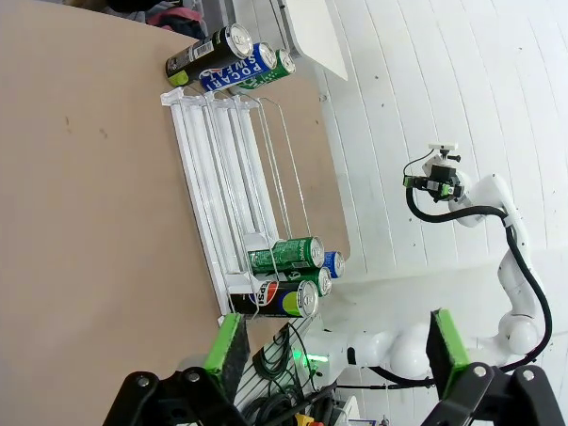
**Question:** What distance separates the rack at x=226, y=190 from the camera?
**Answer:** Around 22.6 inches

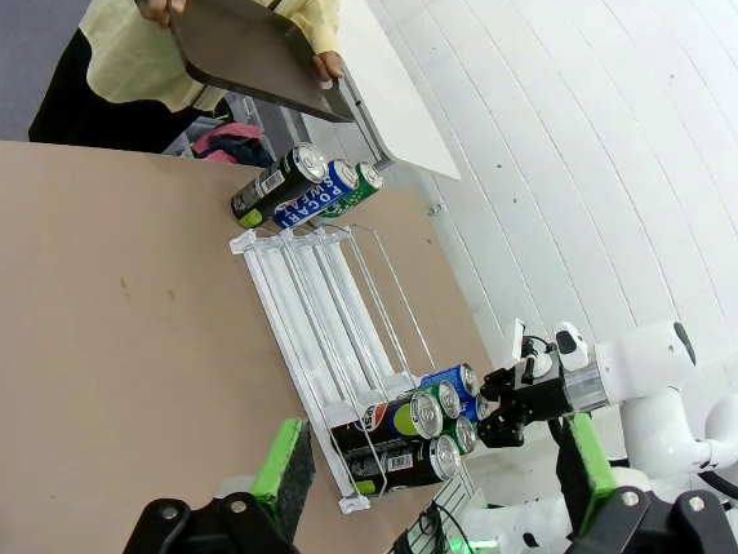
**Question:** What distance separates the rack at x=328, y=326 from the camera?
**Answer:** Around 26.2 inches

